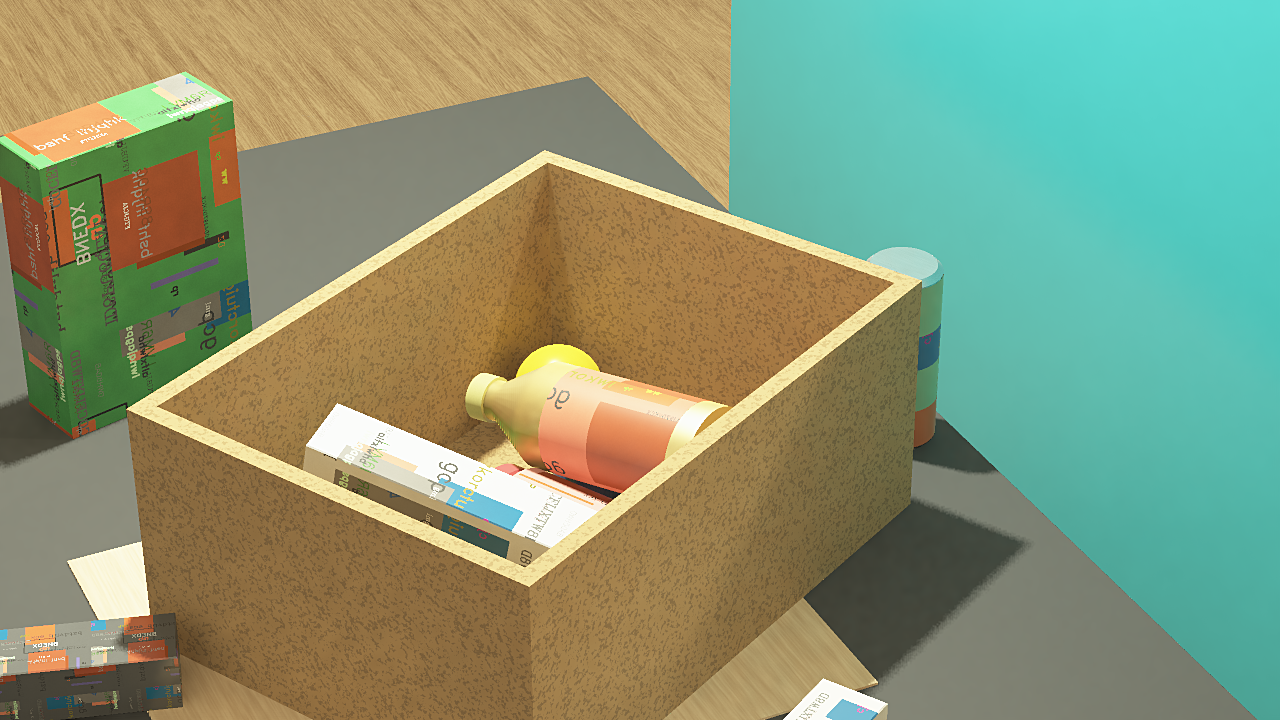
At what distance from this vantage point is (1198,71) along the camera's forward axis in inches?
75.03

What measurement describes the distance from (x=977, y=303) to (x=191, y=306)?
60.5cm

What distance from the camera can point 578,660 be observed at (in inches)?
64.99

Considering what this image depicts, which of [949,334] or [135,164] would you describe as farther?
[949,334]

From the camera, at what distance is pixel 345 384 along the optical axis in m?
1.883

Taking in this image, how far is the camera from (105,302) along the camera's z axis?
1.988 m

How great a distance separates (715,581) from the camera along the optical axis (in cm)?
175.5

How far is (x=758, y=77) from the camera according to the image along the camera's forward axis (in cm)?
251.5

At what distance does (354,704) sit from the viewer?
1.725 m

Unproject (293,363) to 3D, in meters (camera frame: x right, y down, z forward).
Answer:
(-0.215, 0.002, 1.831)

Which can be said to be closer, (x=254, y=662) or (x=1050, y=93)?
(x=254, y=662)

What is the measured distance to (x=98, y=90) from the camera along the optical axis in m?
3.989

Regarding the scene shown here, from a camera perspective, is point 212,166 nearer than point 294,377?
No

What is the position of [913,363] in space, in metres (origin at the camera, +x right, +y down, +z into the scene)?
(0.174, 0.002, 1.883)

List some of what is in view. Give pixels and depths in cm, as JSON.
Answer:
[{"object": "bottle", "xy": [590, 421], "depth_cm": 179.3}]

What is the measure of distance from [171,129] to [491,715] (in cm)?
52.5

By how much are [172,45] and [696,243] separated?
229.9 cm

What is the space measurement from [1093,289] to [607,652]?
0.578 metres
